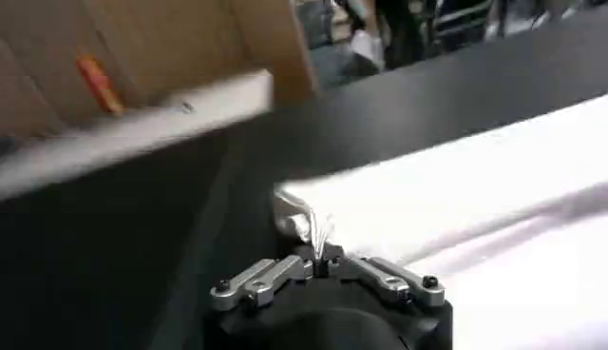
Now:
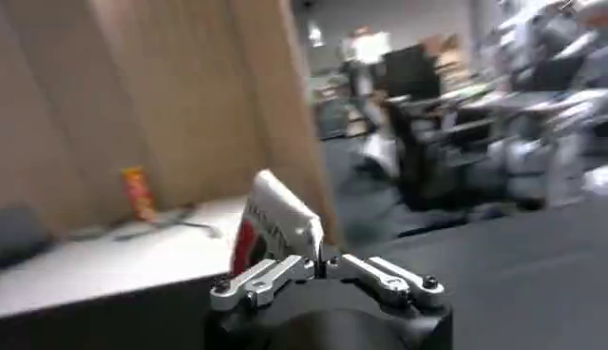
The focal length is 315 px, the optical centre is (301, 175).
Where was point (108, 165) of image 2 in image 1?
[61, 57]
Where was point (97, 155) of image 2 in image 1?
[44, 46]
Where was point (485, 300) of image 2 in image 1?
[480, 95]
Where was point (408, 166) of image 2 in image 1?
[395, 49]
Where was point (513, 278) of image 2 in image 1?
[512, 75]
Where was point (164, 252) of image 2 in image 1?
[133, 129]
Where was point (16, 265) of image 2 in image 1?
out of view
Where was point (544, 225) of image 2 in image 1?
[550, 32]
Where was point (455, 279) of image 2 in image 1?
[446, 87]
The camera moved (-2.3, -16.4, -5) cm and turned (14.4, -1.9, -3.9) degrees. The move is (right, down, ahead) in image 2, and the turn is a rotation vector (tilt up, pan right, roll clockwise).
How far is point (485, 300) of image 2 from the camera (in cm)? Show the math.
In image 1: (480, 95)
Lens distortion: small
With the camera's turn undone = (480, 95) rotated by (-14.4, 1.9, 3.9) degrees = (491, 188)
Shift in y = 188 − 300 = -112 px
Pixels from centre = 188 − 175 = 13 px
Depth = (focal length × move down − pixels from centre × move ahead) / shift = (315 × (-16.4) − 13 × (-5)) / (-112) = (-5166 − (-65)) / (-112) = -5101 / (-112) = 45.5 cm
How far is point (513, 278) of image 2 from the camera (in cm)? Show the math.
In image 1: (512, 75)
Lens distortion: small
With the camera's turn undone = (512, 75) rotated by (-14.4, 1.9, 3.9) degrees = (522, 170)
Shift in y = 170 − 278 = -108 px
Pixels from centre = 170 − 175 = -5 px
Depth = (focal length × move down − pixels from centre × move ahead) / shift = (315 × (-16.4) − (-5) × (-5)) / (-108) = (-5166 − 25) / (-108) = -5191 / (-108) = 48.1 cm
